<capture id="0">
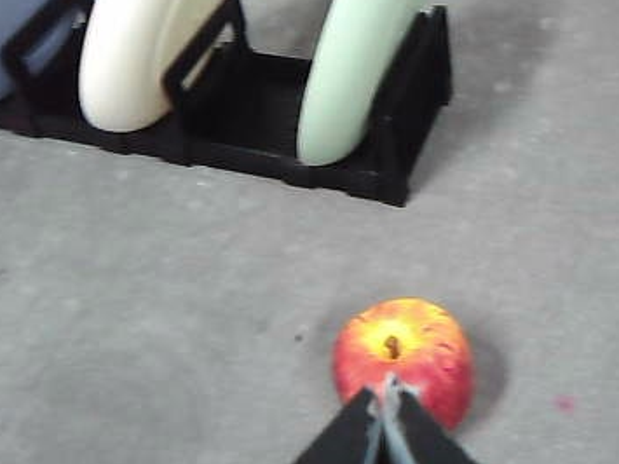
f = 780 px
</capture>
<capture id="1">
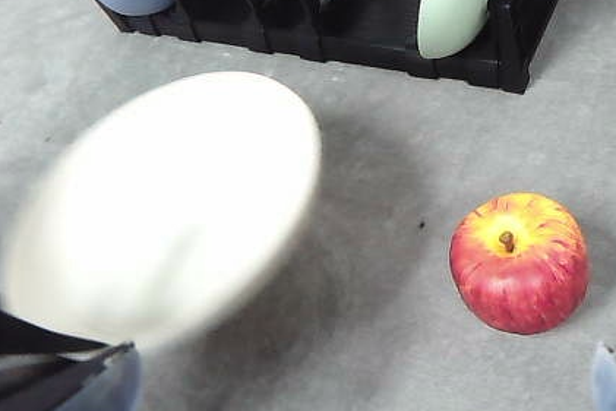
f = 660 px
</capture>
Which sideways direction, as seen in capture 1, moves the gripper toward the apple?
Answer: Right.
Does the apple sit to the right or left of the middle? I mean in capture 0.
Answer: Right.
